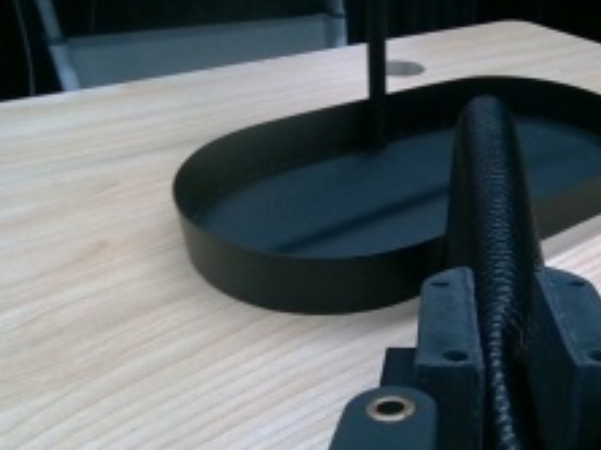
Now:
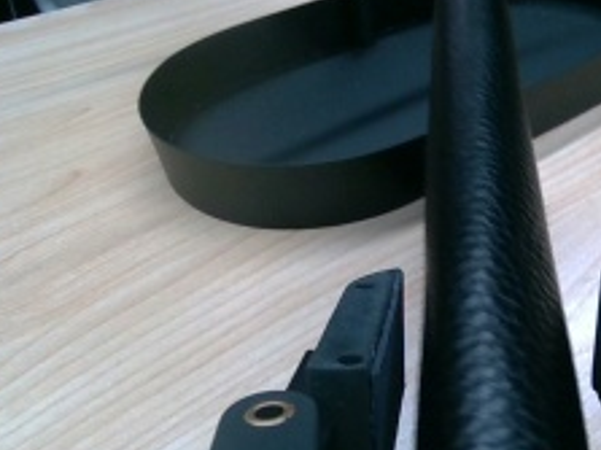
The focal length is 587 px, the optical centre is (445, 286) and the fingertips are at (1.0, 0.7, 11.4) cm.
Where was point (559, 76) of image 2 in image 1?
[553, 190]
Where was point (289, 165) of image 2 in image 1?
[304, 253]
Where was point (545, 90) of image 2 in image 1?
[541, 201]
